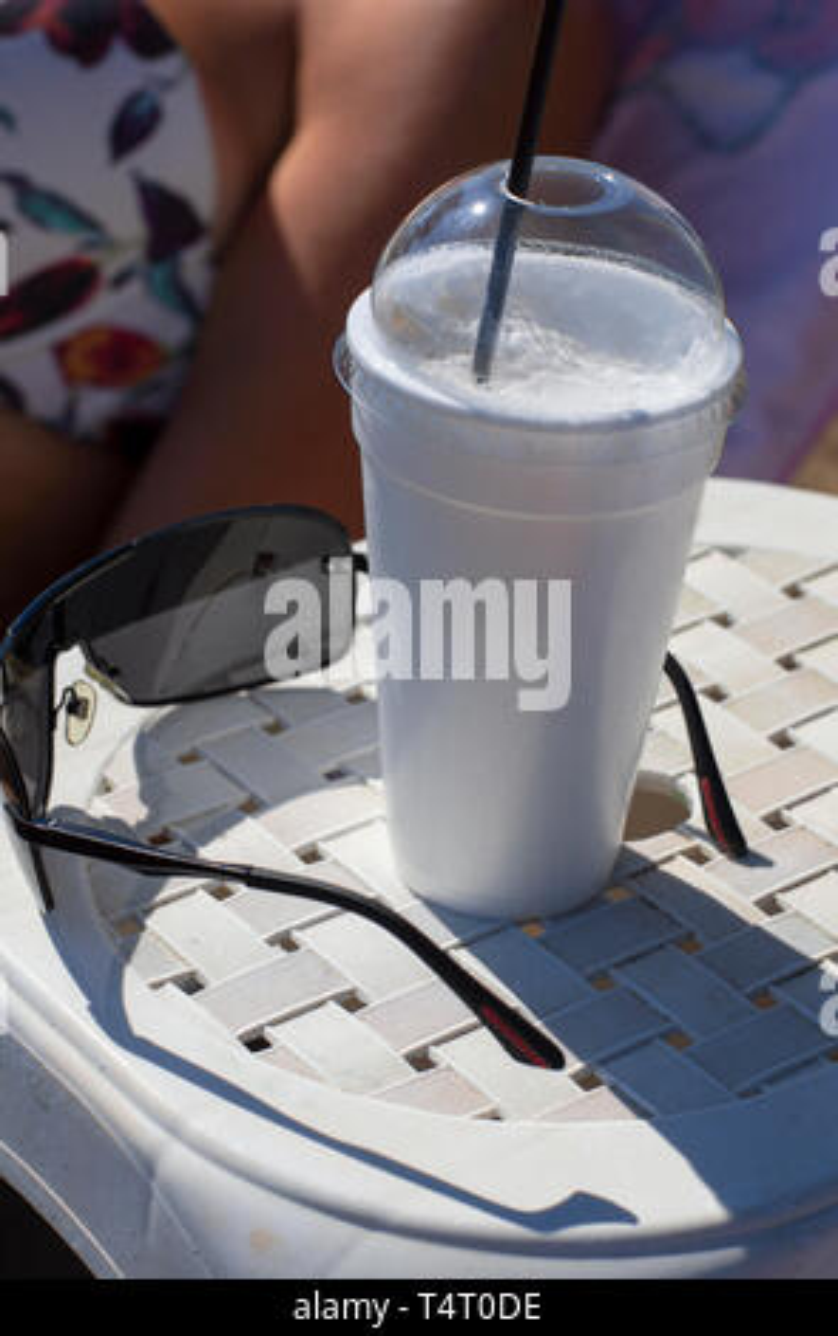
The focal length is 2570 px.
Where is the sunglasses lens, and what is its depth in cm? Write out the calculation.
Location: (220, 606)
Edges: (75, 638), (350, 572)
Size in pixels = sqrt((350 - 75)^2 + (638 - 572)^2) = 283 px
Actual size ≈ 7.3 cm
Depth = focal length * actual size / size in pixels = 2570 * 7.3 / 283 = 66.3 cm
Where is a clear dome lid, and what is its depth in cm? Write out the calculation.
Location: (561, 299)
Edges: (376, 271), (731, 328)
Size in pixels = sqrt((731 - 376)^2 + (328 - 271)^2) = 360 px
Actual size ≈ 7.4 cm
Depth = focal length * actual size / size in pixels = 2570 * 7.4 / 360 = 52.8 cm
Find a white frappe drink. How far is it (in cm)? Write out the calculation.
Location: (529, 535)
Edges: (495, 911), (558, 160)
Size in pixels = sqrt((558 - 495)^2 + (911 - 160)^2) = 754 px
Actual size ≈ 15.6 cm
Depth = focal length * actual size / size in pixels = 2570 * 15.6 / 754 = 53.2 cm
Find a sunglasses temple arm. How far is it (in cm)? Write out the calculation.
Location: (325, 893)
Edges: (12, 814), (563, 1058)
Size in pixels = sqrt((563 - 12)^2 + (1058 - 814)^2) = 603 px
Actual size ≈ 12.9 cm
Depth = focal length * actual size / size in pixels = 2570 * 12.9 / 603 = 55.0 cm
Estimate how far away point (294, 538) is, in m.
0.671
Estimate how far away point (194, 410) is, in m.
0.885
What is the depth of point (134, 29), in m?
0.855
